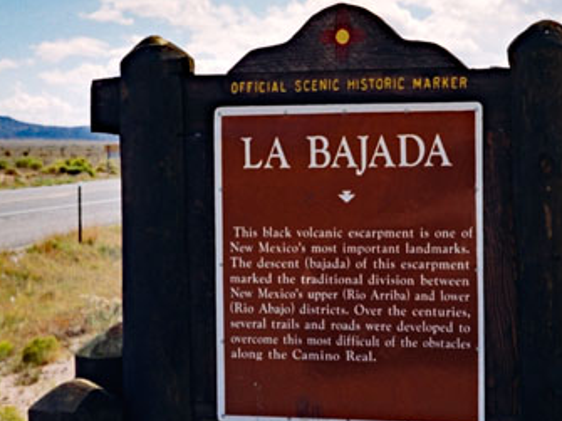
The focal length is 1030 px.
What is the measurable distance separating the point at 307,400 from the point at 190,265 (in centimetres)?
79

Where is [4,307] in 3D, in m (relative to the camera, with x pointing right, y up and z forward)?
(-3.73, -1.32, 14.21)

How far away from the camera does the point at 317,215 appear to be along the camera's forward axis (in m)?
4.46

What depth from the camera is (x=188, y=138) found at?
15.1ft

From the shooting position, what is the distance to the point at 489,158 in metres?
4.22

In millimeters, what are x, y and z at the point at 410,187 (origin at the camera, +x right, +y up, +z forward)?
(547, 100, 4336)

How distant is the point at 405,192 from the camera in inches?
171

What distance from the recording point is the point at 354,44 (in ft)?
14.5

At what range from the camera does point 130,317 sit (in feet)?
15.3

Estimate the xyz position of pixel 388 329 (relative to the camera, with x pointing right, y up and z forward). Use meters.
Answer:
(0.46, -0.51, 4.39)

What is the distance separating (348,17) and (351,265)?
3.48 ft

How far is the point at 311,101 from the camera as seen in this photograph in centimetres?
447

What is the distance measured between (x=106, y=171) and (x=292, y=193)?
209ft

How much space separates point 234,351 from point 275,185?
76cm

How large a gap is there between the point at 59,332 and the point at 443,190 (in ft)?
29.1

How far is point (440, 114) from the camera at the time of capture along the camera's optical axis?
14.0 ft

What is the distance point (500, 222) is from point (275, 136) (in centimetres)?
105

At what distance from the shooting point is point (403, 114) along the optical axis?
4326 mm
